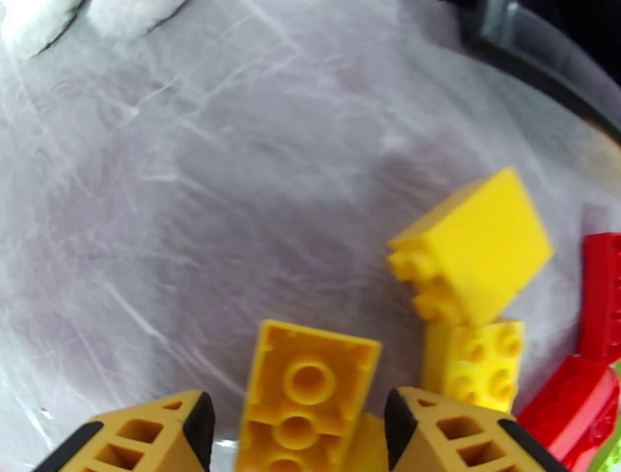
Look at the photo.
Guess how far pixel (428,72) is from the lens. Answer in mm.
113 mm

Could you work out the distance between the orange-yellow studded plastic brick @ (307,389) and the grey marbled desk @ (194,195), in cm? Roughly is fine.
7 cm

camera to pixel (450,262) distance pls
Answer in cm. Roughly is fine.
8 cm

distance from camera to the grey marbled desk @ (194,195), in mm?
106 mm

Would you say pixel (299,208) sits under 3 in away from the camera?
no

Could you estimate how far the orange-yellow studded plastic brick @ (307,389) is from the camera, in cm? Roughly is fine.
8 cm

